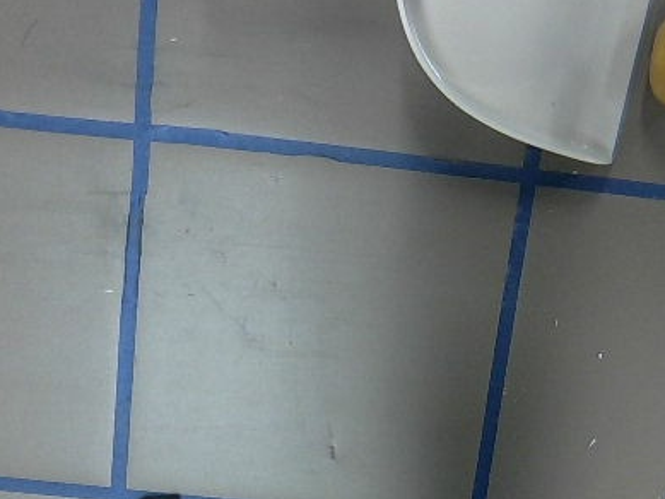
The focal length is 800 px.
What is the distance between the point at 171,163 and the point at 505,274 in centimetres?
21.8

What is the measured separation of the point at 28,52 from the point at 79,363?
190 mm

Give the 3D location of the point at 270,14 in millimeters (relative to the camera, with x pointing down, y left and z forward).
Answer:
(-138, 36, 484)

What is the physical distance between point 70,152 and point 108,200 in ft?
0.116

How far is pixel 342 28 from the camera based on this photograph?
19.07 inches

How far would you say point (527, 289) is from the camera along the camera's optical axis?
505 millimetres

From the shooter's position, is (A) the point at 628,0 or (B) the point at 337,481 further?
(B) the point at 337,481

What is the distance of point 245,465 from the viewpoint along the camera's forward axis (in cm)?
51.9

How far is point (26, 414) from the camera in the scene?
0.514m

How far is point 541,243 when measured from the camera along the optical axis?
19.73 inches

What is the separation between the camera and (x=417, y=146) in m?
0.493

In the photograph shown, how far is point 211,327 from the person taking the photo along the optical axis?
19.97 inches

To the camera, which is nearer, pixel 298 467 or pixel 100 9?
pixel 100 9

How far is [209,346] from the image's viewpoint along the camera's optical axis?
0.509 meters

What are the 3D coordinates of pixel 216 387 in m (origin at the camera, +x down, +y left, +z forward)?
(0.088, 0.075, 0.512)

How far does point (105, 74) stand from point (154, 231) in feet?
0.317

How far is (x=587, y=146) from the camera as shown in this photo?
0.489 meters

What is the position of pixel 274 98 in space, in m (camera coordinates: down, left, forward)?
(-0.090, 0.035, 0.489)

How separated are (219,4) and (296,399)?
246 millimetres

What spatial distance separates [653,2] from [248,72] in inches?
9.68
